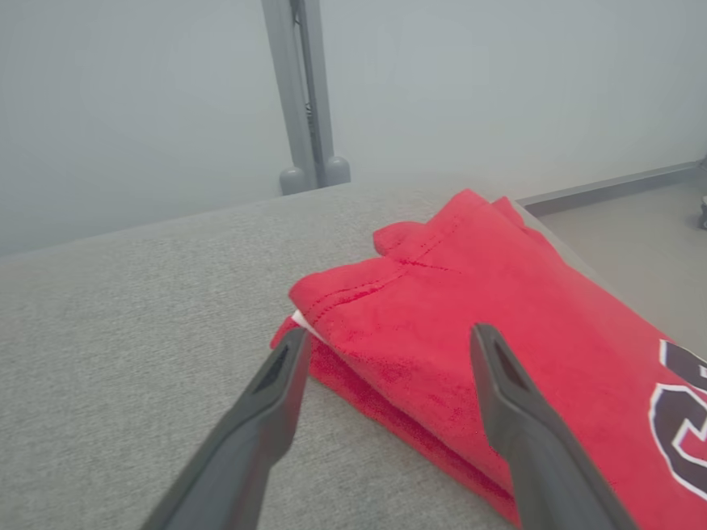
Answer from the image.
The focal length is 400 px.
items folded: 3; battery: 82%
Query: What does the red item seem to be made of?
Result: It seems to be made of soft fabric.
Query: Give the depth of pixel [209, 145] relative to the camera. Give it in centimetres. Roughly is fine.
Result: 55 cm
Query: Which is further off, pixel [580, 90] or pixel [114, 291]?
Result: pixel [580, 90]
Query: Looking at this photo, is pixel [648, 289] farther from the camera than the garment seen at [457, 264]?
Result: yes
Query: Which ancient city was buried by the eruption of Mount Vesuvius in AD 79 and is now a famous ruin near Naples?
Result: The city was Pompeii.
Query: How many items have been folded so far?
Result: 3 items
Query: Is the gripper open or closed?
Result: The gripper is open.
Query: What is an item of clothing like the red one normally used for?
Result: It is normally worn on the body.
